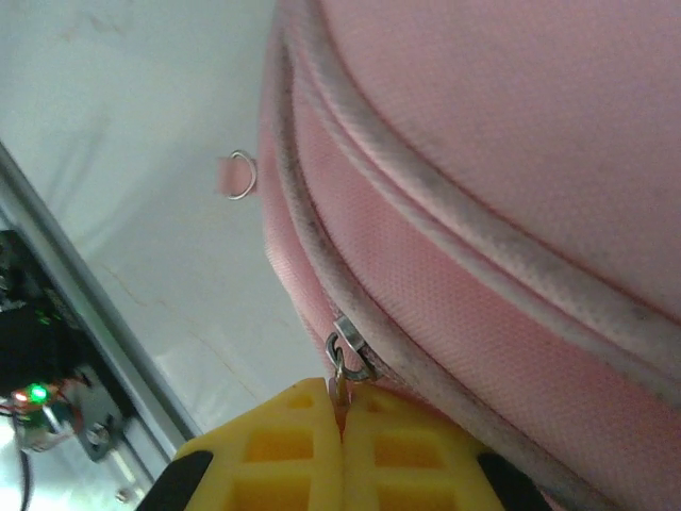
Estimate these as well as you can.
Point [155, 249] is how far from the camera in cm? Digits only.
25.5
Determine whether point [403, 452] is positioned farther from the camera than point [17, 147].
No.
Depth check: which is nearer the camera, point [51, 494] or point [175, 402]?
point [175, 402]
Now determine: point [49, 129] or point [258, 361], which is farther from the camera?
point [49, 129]
